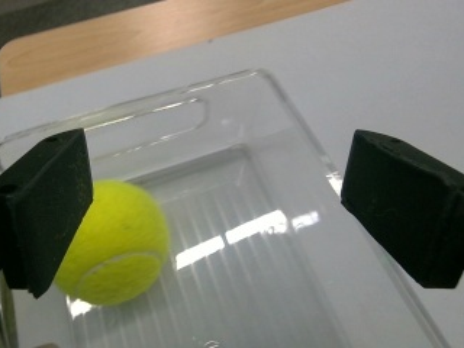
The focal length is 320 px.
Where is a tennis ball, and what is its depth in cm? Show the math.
Pixel: (116, 251)
Endpoints: (95, 304), (142, 190)
Apparent size = sqrt((142 - 95)^2 + (304 - 190)^2) = 123 px
Actual size ≈ 6.5 cm
Depth = focal length * actual size / apparent size = 320 * 6.5 / 123 = 16.9 cm
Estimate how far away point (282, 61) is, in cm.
28.3
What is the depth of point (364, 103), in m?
0.260
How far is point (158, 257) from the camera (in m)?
0.172
